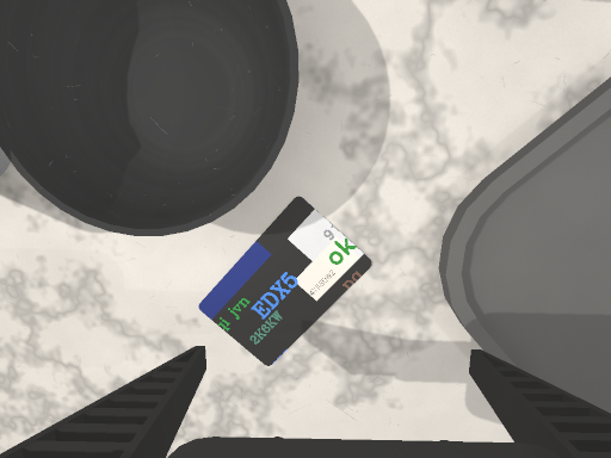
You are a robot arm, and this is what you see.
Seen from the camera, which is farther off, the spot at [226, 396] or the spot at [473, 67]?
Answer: spot at [226, 396]
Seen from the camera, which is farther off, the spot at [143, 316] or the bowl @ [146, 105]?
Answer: spot at [143, 316]
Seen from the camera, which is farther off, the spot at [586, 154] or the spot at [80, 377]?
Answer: spot at [80, 377]
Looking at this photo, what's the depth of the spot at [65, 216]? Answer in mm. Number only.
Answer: 186
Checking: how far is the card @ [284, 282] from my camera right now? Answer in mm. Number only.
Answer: 184
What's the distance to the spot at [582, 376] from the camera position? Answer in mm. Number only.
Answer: 181
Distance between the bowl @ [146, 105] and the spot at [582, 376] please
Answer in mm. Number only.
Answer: 266
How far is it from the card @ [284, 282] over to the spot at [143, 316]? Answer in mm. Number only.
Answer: 85
